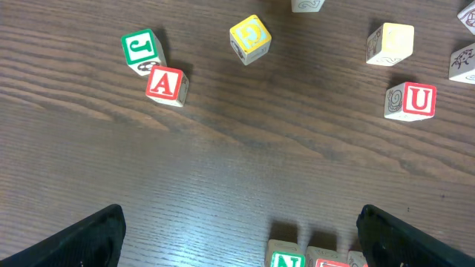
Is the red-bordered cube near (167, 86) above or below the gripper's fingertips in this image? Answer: above
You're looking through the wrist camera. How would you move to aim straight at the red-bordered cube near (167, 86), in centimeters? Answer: 6.6 cm to the left, 1.4 cm up
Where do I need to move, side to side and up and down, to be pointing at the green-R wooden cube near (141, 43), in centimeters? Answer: 9.2 cm to the left, 5.0 cm up
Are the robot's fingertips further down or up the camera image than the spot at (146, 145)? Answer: down
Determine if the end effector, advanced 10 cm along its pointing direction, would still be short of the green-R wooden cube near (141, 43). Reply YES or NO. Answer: YES
